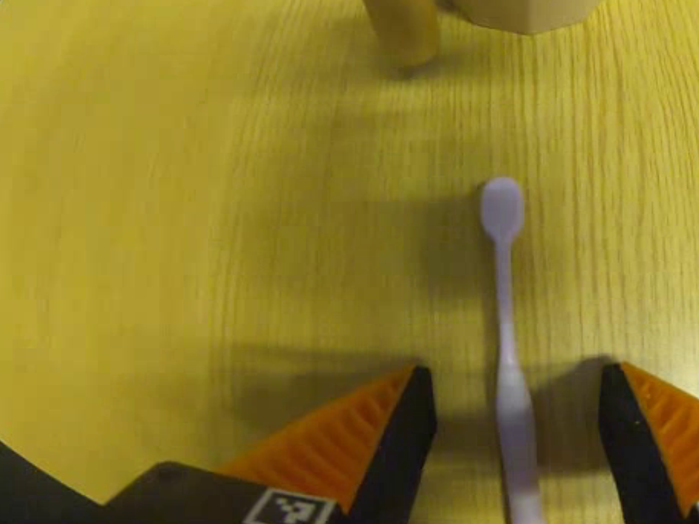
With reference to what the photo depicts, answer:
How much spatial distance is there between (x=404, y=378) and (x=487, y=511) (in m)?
0.062

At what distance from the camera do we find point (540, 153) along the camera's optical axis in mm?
155

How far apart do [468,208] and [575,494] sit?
117 millimetres

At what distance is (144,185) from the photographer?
215 millimetres

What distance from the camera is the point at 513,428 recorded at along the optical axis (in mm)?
139

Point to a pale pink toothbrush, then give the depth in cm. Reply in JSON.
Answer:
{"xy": [510, 379], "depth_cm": 14.2}

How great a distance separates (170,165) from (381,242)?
110 mm

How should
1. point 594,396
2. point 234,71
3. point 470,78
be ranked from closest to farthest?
point 594,396 < point 470,78 < point 234,71

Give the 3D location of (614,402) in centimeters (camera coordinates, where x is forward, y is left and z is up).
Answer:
(11.6, -6.8, -4.7)

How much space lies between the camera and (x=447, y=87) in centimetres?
17.2

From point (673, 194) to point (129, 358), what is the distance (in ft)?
0.762

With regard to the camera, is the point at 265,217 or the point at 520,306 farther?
the point at 265,217

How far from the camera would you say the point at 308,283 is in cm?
17.7

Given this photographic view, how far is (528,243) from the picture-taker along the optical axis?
0.499 feet

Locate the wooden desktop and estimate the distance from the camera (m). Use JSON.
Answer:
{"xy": [159, 194], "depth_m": 0.210}

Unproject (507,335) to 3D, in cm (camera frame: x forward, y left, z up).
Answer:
(14.6, -4.7, -2.7)

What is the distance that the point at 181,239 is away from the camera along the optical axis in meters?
0.201

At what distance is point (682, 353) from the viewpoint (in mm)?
128

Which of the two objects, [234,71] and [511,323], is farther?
[234,71]
